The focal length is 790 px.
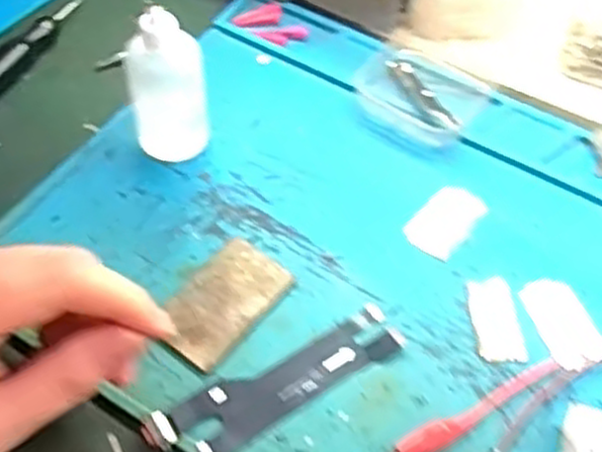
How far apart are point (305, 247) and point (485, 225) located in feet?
0.286

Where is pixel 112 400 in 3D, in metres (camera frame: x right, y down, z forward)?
(-0.075, 0.069, 0.319)

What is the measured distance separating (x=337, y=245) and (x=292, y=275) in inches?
1.10

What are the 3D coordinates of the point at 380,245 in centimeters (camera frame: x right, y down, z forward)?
(3.7, 0.9, 37.3)

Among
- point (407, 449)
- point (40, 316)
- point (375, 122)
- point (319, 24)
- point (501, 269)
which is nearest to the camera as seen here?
point (40, 316)

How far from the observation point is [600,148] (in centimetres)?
40.8

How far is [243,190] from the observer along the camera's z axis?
1.289ft

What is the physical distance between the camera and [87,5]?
1.519ft

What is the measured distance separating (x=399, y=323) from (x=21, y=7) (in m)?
0.297

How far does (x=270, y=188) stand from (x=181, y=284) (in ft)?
0.225

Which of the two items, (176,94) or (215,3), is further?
(215,3)

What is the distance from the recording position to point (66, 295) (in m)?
0.271

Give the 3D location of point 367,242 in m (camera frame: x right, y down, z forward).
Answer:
(0.031, 0.008, 0.373)

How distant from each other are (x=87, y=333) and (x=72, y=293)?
0.057 feet

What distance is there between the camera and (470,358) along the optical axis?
341mm

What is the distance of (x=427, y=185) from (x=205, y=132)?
0.382ft

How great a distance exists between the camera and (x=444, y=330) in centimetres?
34.7

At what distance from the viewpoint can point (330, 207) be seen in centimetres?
38.6

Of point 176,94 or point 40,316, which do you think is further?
point 176,94

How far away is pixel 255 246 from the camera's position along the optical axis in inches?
14.54

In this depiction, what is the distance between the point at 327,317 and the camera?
35.0 centimetres

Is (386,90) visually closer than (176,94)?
No

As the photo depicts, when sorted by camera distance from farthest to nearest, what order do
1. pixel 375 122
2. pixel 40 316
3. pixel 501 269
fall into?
pixel 375 122 → pixel 501 269 → pixel 40 316
